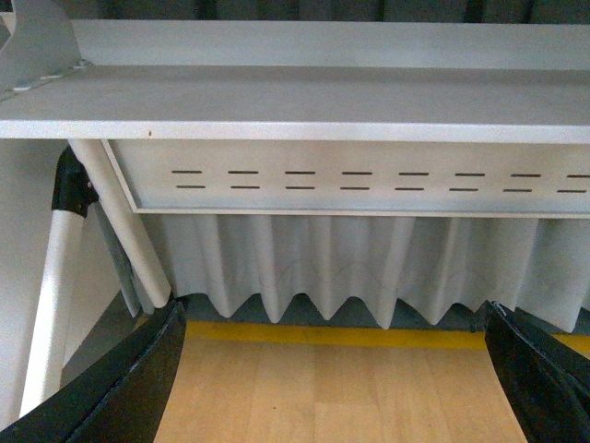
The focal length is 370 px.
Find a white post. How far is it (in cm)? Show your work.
Location: (52, 320)
Edges: (37, 312), (68, 317)
Apparent size = √((68 − 37)² + (317 − 312)²) = 31 px
Physical size ≈ 3.8 cm
Distance from the camera = focal length × physical size / apparent size = 370 × 3.8 / 31 = 45.4 cm
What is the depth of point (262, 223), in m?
0.672
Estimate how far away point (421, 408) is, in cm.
67.5
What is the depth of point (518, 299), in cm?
75.3
